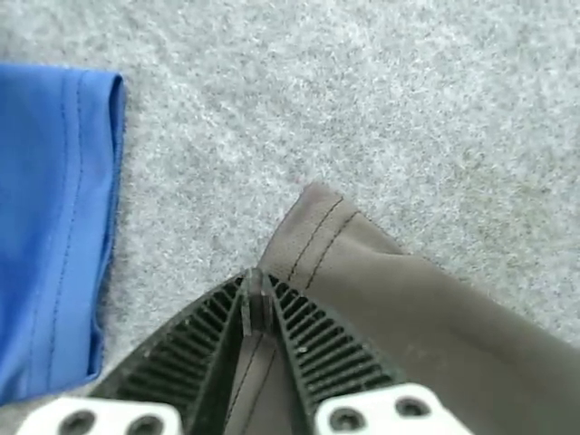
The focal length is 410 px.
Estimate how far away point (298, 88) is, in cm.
14.7
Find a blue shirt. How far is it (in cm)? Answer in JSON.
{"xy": [50, 217], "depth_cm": 13.3}
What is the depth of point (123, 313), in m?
0.14
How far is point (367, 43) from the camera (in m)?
0.15
